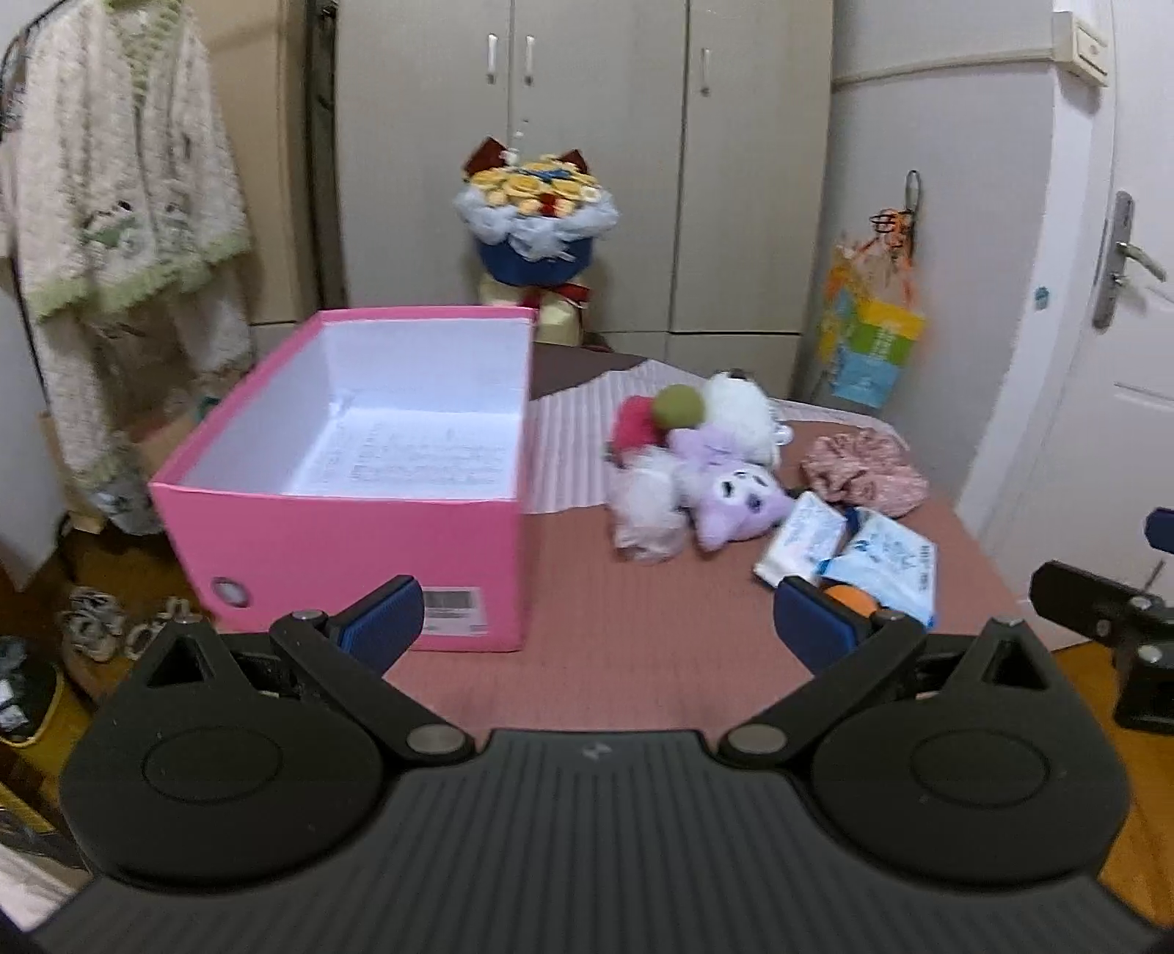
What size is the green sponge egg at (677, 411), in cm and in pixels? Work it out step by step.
True span ≈ 3.6 cm
Endpoints: (674, 384), (680, 428)
Span in pixels = √((680 - 674)² + (428 - 384)²) = 44 px
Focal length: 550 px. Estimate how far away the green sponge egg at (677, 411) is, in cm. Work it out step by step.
Depth = focal length · true span / span in pixels = 550 · 3.6 / 44 = 45.0 cm
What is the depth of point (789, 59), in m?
0.904
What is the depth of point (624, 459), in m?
0.446
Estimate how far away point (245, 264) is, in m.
1.058
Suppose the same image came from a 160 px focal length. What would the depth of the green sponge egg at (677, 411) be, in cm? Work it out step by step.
Depth = focal length · true span / span in pixels = 160 · 3.6 / 44 = 13.1 cm
